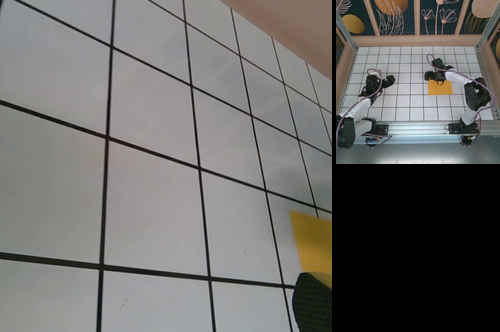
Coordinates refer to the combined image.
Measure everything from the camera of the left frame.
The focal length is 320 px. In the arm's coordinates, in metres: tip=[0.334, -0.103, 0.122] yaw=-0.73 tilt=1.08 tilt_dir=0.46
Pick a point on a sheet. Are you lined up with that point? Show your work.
Sheet: pixel (331, 245)
Going straight down, the gripper lands at: (19, 312)
Gap right in the picture ≈ 0.363 m
Gap up in the picture ≈ 0.092 m
Picture right, in the arm's axes = (cos(yaw), sin(yaw)) = (cos(-0.73), sin(-0.73)) = (0.745, -0.667)
Picture up, in the arm's axes = (-sin(yaw), cos(yaw)) = (0.667, 0.745)
Move = gap right × picture right + gap up × picture up = 0.363 × (0.745, -0.667) + 0.092 × (0.667, 0.745) = (0.332, -0.174) m
Target = tip + move = (0.334, -0.103) + (0.332, -0.174) = (0.666, -0.277) m
Distance to move = √(0.332² + (-0.174)²) = 0.375 m
Lined up (within 0.02 m)? 0.375 ≥ 0.02, so no
